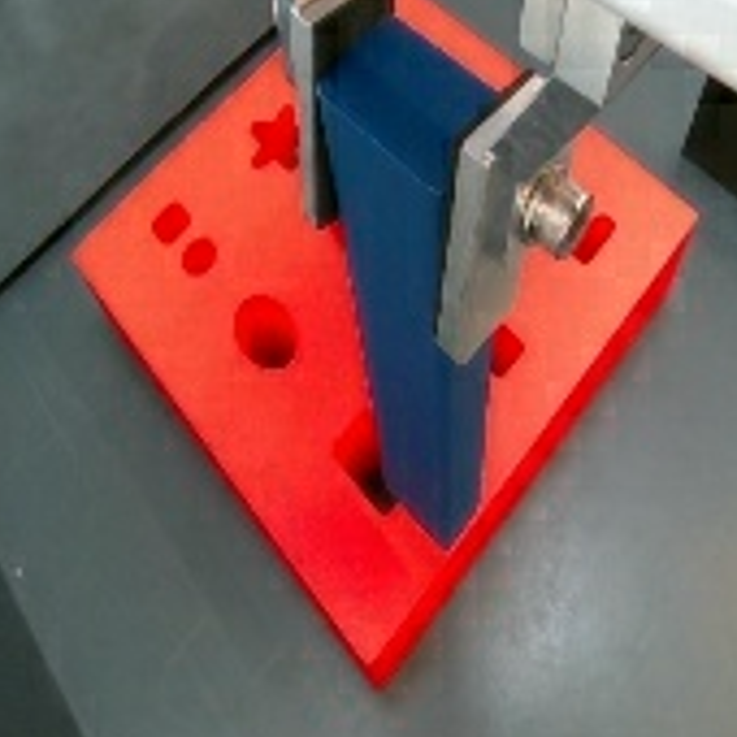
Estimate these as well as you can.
spatial distance the surface at (240, 54) to the surface at (435, 270): 364 mm
the surface at (19, 36) depth from viewpoint: 398 mm
more remote of the surface at (422, 526) and the surface at (435, 270): the surface at (422, 526)
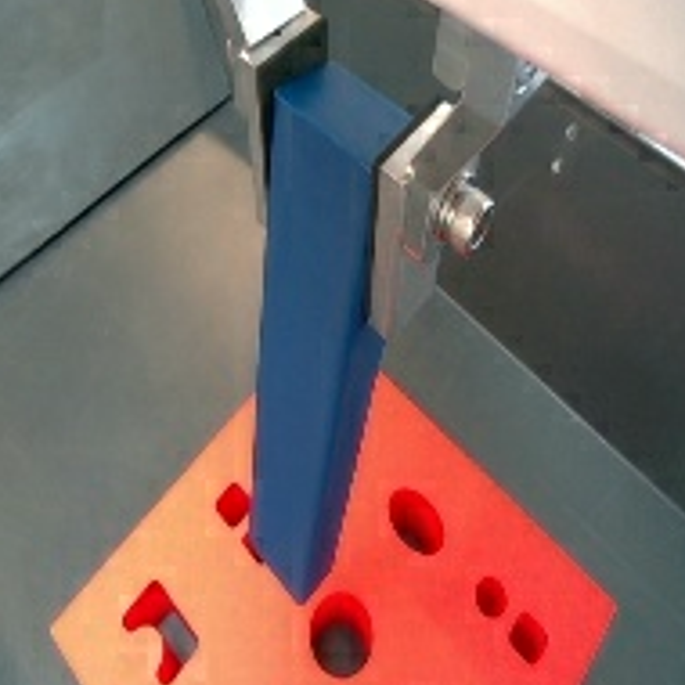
spatial distance the surface at (607, 268) to the surface at (232, 225): 304 mm
the surface at (420, 560) depth from viewpoint: 329 mm
more remote of the surface at (675, 95) and the surface at (394, 596): the surface at (394, 596)
